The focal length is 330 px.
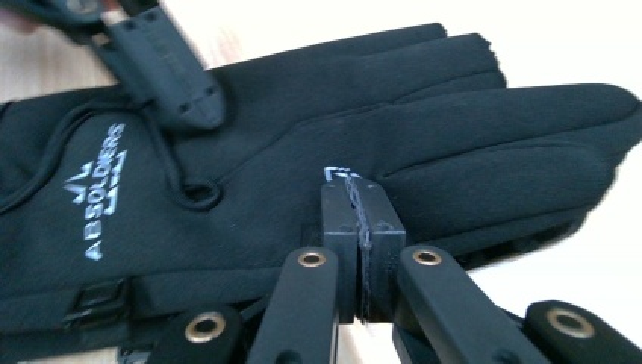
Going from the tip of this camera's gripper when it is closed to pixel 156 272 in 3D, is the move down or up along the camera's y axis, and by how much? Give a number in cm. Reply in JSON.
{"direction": "down", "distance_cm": 2.0}

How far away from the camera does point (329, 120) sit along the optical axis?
118 millimetres

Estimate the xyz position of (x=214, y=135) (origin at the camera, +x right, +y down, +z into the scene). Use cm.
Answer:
(-3.8, -1.6, 11.7)

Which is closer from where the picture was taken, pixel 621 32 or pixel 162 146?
pixel 162 146

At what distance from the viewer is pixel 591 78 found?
6.18 inches

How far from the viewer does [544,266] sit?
0.111 metres

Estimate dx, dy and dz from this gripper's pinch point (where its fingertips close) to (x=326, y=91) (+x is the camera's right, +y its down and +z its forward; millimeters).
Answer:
(-7, -41, 12)

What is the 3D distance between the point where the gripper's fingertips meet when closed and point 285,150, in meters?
0.027

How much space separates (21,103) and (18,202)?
45 millimetres

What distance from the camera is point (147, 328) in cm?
9.6

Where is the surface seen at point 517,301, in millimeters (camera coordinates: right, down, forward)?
(64, 39, 107)

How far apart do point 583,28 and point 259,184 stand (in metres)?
0.187

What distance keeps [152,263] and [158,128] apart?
2.03 inches

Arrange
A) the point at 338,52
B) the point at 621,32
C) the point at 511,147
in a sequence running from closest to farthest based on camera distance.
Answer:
the point at 511,147 < the point at 338,52 < the point at 621,32

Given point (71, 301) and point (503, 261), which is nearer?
point (71, 301)

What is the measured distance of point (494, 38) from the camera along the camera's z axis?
0.168 metres

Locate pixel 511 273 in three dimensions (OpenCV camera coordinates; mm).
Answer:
(64, 31, 110)

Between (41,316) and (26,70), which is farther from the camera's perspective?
(26,70)

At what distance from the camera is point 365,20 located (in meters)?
0.174

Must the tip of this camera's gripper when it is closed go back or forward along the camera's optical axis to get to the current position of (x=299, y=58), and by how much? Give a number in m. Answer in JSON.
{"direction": "forward", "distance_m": 0.021}

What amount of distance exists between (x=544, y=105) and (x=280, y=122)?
0.096 metres

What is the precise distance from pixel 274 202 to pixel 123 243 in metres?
0.047

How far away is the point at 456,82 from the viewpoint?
0.131m

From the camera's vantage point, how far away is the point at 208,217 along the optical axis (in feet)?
0.344

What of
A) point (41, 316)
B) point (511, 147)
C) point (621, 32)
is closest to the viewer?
point (41, 316)

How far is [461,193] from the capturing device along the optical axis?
0.105 meters

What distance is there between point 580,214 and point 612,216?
0.035 meters
